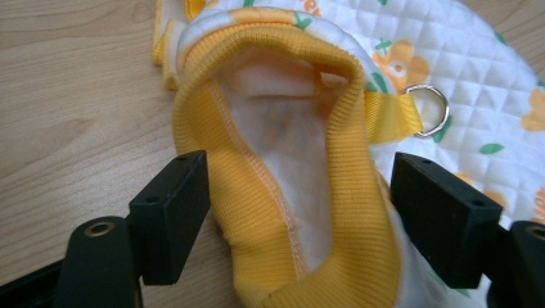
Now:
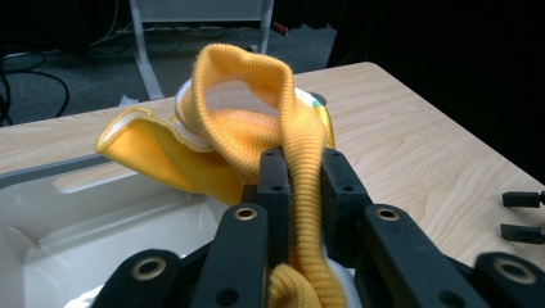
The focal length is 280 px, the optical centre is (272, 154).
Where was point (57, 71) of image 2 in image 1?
out of view
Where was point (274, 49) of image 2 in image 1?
out of view
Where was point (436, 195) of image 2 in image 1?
out of view
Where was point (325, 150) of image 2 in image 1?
moved
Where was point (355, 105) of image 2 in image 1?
out of view
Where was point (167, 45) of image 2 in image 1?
out of view
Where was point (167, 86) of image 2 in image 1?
out of view
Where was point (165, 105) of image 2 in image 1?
out of view
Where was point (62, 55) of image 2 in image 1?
out of view
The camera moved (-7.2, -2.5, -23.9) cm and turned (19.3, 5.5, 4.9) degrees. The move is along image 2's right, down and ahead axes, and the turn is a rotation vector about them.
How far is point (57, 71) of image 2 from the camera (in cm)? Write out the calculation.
Match in image 1: out of view, so can't triangulate
Depth by eye ≈ 141.5 cm
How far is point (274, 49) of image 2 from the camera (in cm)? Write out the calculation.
Match in image 1: out of view, so can't triangulate
Depth by eye ≈ 200.6 cm
